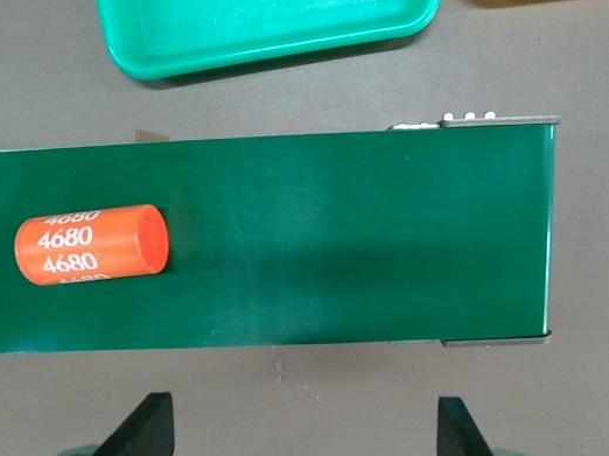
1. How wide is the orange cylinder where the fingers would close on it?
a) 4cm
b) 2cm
a) 4cm
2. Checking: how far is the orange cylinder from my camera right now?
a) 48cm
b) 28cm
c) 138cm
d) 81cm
b) 28cm
